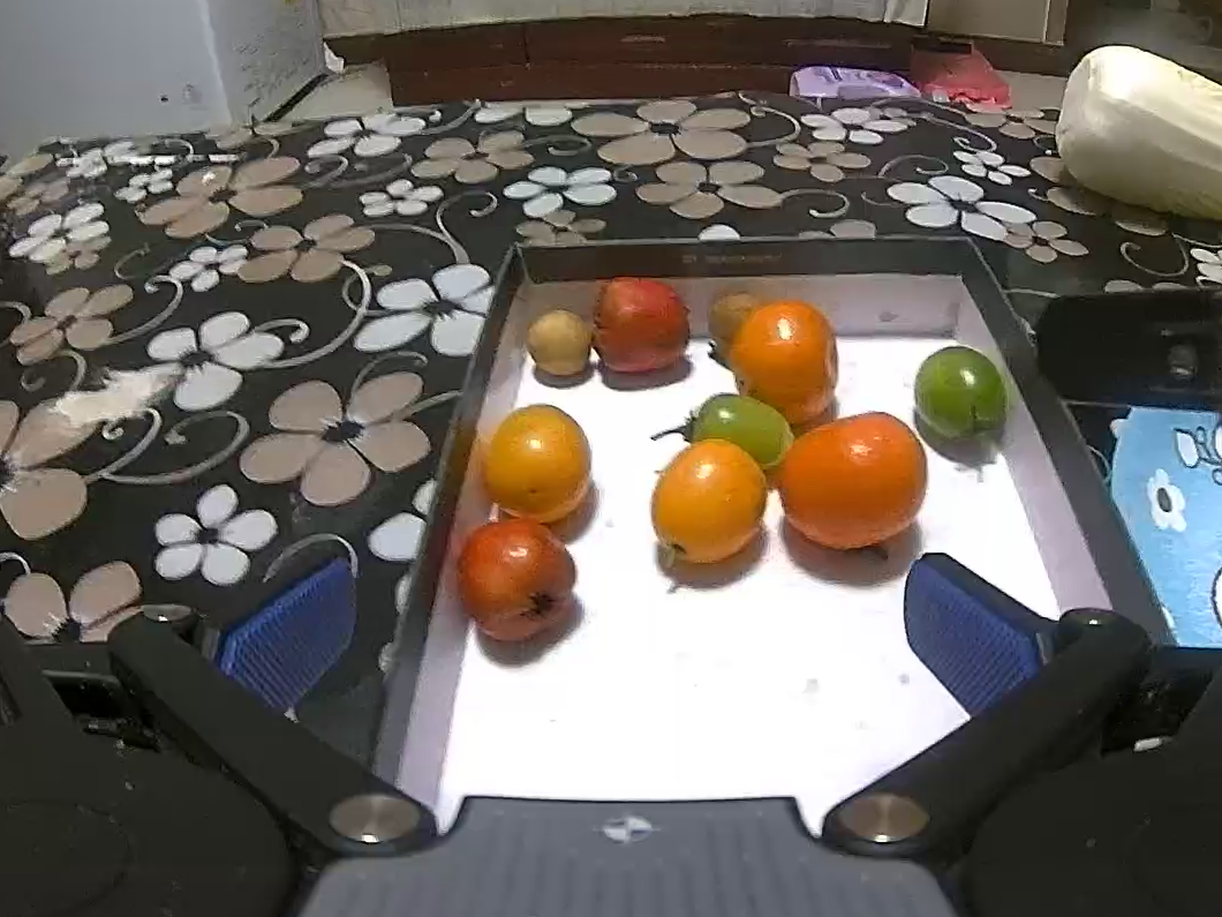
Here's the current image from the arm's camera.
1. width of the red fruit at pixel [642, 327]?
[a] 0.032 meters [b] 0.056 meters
a
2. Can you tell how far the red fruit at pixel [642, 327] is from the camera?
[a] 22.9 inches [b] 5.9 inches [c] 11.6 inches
c
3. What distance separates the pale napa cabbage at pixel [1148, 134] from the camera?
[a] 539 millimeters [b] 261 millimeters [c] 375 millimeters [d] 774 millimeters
c
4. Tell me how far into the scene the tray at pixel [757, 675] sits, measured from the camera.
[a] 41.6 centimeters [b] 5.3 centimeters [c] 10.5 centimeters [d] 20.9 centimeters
d
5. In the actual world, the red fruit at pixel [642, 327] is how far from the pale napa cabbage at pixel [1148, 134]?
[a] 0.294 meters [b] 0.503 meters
a
